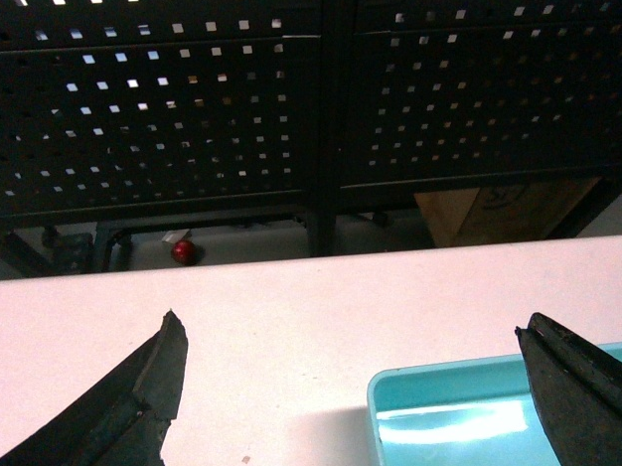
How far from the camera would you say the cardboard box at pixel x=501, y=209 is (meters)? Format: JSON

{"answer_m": 0.999}

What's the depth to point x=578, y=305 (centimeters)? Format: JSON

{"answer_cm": 40.5}

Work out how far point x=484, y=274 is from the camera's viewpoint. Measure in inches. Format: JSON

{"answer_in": 16.8}

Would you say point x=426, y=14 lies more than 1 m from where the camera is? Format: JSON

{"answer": false}

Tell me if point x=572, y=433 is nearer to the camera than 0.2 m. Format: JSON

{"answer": true}

